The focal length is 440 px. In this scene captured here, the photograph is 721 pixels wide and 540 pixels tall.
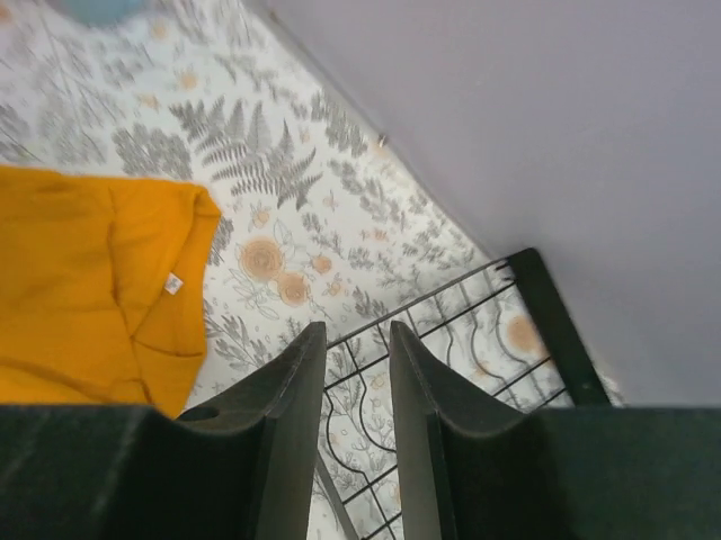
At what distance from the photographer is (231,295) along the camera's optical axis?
40.3 cm

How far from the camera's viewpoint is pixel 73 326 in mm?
353

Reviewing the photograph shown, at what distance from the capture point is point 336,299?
0.43m

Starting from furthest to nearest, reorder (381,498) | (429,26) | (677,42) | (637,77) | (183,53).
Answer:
(183,53) → (381,498) → (429,26) → (637,77) → (677,42)

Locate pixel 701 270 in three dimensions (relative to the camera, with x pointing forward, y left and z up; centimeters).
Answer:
(33.0, -25.7, 0.3)

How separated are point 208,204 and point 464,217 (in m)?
0.27

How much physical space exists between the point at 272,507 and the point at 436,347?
0.40m

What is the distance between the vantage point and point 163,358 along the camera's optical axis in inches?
14.60

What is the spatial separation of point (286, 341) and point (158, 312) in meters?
0.11

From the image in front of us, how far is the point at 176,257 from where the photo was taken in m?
0.39

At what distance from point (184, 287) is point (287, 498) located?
0.34 meters

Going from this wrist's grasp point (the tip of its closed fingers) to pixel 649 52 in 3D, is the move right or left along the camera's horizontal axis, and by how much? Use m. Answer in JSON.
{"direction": "right", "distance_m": 0.172}

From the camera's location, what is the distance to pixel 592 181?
34.6 centimetres

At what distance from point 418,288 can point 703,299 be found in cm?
24.1

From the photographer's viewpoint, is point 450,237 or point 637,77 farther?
point 450,237

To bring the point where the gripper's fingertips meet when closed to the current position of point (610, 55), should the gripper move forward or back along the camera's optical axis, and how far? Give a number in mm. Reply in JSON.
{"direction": "forward", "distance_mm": 126}

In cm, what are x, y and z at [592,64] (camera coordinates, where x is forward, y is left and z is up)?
(28.6, -15.1, 13.8)

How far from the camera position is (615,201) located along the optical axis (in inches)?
13.51

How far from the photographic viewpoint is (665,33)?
0.811 ft

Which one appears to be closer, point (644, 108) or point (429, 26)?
point (644, 108)

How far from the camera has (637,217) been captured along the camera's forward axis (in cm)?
34.0

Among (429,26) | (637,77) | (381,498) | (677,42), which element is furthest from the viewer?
(381,498)

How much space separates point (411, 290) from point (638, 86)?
25.8 cm

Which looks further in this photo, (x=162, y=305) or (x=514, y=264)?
(x=514, y=264)

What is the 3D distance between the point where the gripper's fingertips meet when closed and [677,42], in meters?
0.25

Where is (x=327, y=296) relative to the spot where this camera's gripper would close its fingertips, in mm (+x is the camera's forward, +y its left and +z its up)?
(281, 31, -2)

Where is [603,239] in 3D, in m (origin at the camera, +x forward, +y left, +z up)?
(0.377, -0.208, 0.031)
